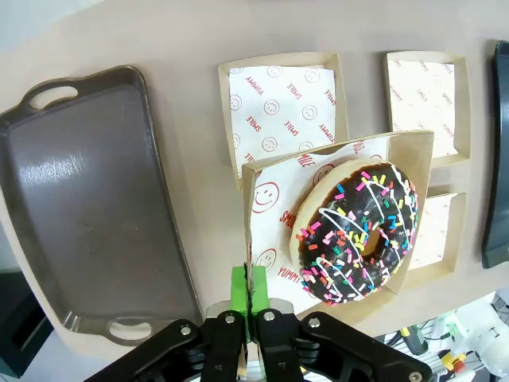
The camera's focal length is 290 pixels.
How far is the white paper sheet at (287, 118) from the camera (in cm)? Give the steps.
True span ≈ 12.1 cm
Endpoints: (232, 122), (334, 116)
Apparent span = sqrt((334 - 232)^2 + (122 - 116)^2) = 102 px
Depth = focal length * true span / apparent span = 290 * 12.1 / 102 = 34.4 cm
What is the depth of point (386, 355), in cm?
7.7
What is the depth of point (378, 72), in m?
0.310
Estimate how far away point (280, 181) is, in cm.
13.3
